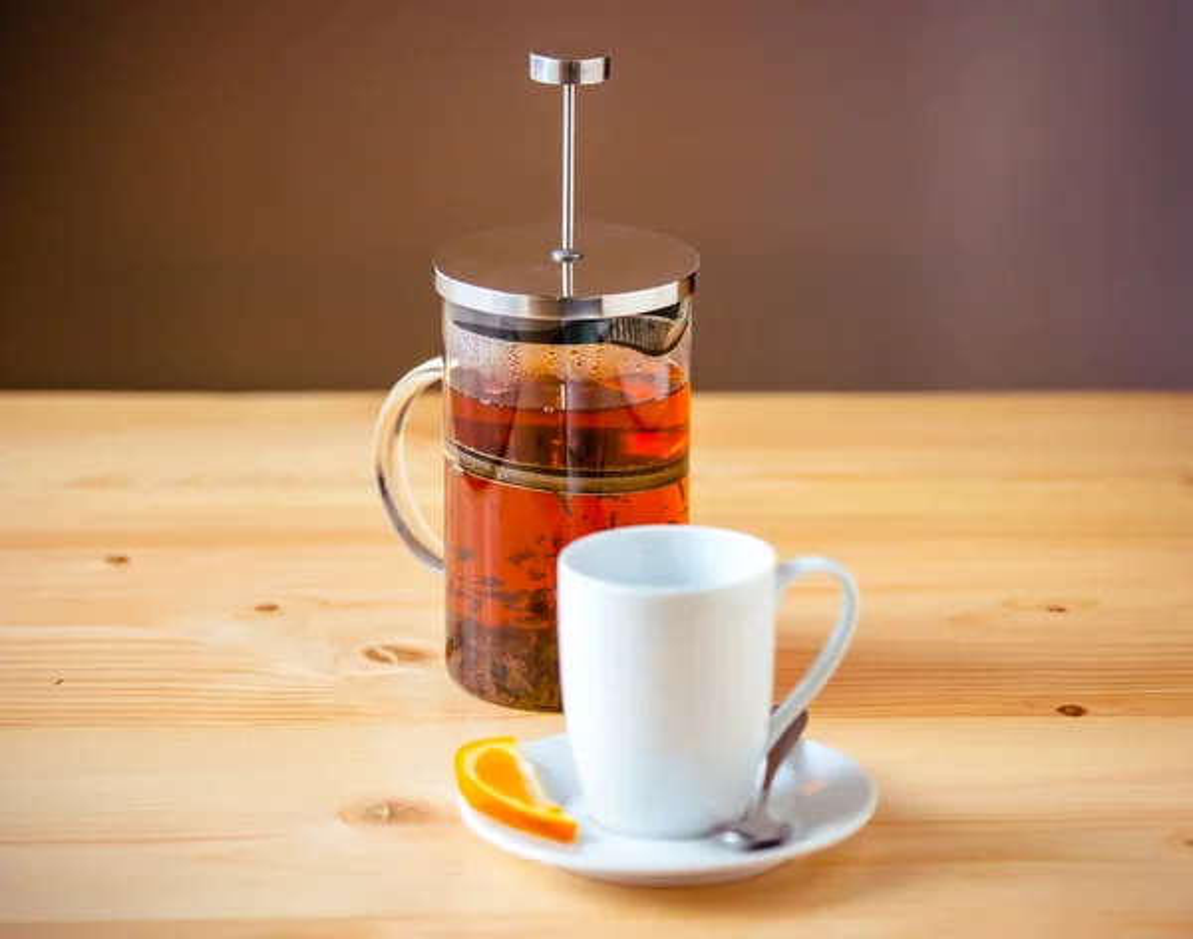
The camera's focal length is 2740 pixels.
the depth at the white mug? Round it. Tell me briefly. 95cm from the camera.
Which has more distance from the camera: the metal lid at 565,247 or the white saucer? Tell me briefly. The metal lid is deeper.
I'm trying to figure out if the orange slice or the spot at 424,649 is closer to the camera. Which? Tell me briefly. The orange slice is the nearer one.
Distance between the metal spoon at 758,810 and the white mug at 681,673 please
Round it. Tell me briefly. It comes to 7cm.
